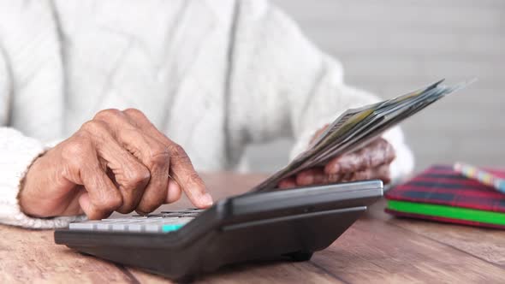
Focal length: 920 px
- What is the depth value of the banknote at pixel (x=359, y=129)? (Unit: millimetres)
- 552 millimetres
- Guess how far the black calculator body at pixel (x=232, y=229) is from the lens. (Unit: millimetres)
- 437 millimetres
- So how much further back is point (x=5, y=203) than the calculator keypad at pixel (x=141, y=222), then? (Unit: millimetres)
- 113 millimetres
- Which is the far one, point (x=127, y=192) or point (x=383, y=159)?
- point (x=383, y=159)
- How far off is point (x=236, y=207) from whoever took this picture? (Unit: millimetres)
- 426 millimetres
- Distance from the banknote at pixel (x=359, y=129) to the black calculator body at pixel (x=232, y=229)? (Unit: millimetres)
- 145 millimetres
